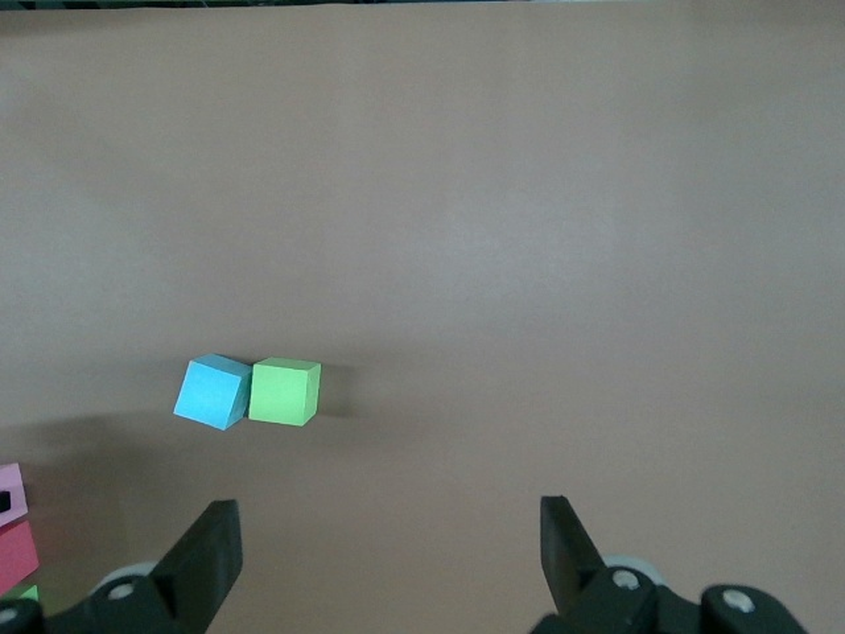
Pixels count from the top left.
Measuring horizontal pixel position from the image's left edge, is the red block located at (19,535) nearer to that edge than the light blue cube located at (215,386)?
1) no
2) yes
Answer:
2
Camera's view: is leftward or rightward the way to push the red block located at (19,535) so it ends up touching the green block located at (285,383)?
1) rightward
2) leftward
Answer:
1
